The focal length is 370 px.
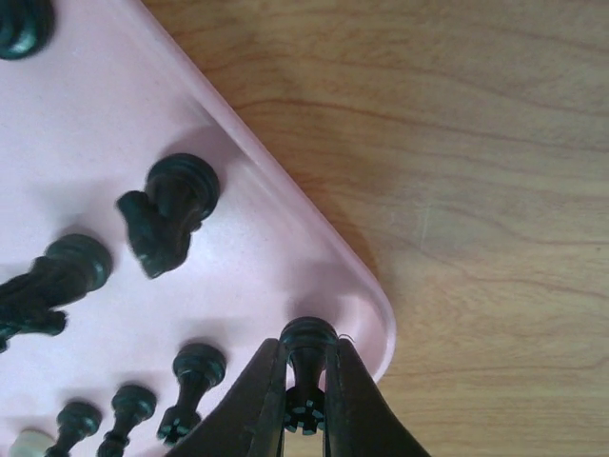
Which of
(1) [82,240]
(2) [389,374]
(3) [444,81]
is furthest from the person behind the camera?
(2) [389,374]

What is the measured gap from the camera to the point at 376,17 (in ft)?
0.25

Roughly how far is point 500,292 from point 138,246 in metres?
0.10

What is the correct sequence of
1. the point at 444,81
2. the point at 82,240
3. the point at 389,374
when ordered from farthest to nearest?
1. the point at 389,374
2. the point at 82,240
3. the point at 444,81

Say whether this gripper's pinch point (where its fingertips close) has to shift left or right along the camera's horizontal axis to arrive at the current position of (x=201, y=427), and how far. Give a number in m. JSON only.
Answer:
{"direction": "left", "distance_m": 0.017}

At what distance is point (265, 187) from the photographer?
9.4 cm

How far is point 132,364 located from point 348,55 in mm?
120

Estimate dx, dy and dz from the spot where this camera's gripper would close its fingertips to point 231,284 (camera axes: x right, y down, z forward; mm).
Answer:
(-23, -17, 14)

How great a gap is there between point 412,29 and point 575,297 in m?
0.09

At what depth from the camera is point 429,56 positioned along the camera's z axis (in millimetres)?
80

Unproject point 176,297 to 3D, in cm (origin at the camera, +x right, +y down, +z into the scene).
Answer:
(-3.9, 2.1, 11.3)

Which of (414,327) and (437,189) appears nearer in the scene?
(437,189)

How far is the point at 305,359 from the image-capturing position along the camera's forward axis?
9.7 centimetres

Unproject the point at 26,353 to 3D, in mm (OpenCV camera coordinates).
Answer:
(-98, 44, 130)

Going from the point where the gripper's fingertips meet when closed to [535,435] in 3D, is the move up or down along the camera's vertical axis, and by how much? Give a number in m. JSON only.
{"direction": "down", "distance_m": 0.047}

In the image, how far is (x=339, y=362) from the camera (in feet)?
0.26

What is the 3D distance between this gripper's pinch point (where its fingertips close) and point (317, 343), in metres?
0.008

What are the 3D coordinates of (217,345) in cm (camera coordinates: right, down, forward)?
(-2.9, 3.9, 12.2)

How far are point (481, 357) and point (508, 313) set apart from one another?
20 millimetres

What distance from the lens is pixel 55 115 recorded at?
87 mm

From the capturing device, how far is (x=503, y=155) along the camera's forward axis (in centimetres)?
8.9

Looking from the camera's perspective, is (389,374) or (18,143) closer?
(18,143)

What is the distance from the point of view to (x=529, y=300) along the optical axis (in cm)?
11.1

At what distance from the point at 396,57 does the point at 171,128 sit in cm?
5.3

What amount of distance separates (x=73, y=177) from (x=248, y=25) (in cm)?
5.9

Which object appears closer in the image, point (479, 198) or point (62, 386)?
point (479, 198)

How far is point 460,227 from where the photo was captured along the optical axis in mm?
100
